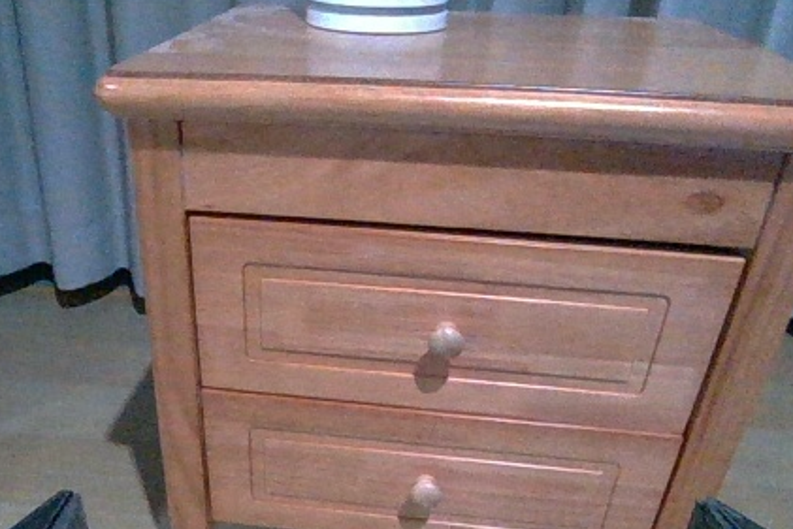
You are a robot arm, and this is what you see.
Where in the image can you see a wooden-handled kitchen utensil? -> I don't see the wooden-handled kitchen utensil anywhere in the frame.
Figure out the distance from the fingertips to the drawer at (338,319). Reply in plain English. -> Around 40.6 cm, I'd say.
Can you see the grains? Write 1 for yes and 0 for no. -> 0
